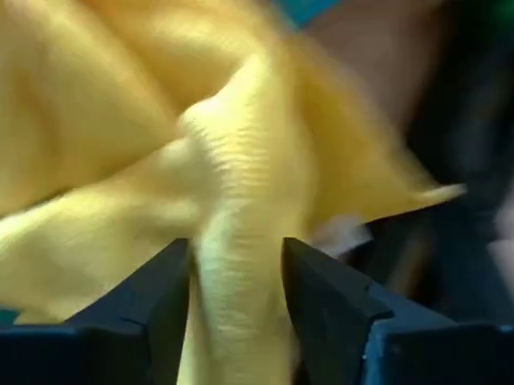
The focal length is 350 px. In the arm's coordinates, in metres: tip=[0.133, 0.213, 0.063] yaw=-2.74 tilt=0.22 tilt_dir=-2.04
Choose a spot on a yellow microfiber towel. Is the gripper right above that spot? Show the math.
Yellow microfiber towel: pixel (107, 127)
Spot straight below the gripper: (240, 252)
Offset right in the image ≈ -0.042 m
Offset up in the image ≈ 0.037 m
Image right, in the arm's axes = (cos(yaw), sin(yaw)) = (cos(-2.74), sin(-2.74)) = (-0.920, -0.391)
Image up, in the arm's axes = (-sin(yaw), cos(yaw)) = (0.391, -0.920)
Move = offset right × image right + offset up × image up = -0.042 × (-0.920, -0.391) + 0.037 × (0.391, -0.920) = (0.053, -0.018) m
Goal = tip + move = (0.133, 0.213) + (0.053, -0.018) = (0.186, 0.195) m
Distance to move = √(0.053² + (-0.018)²) = 0.056 m
Lined up (within 0.02 m)? 0.056 ≥ 0.02, so no
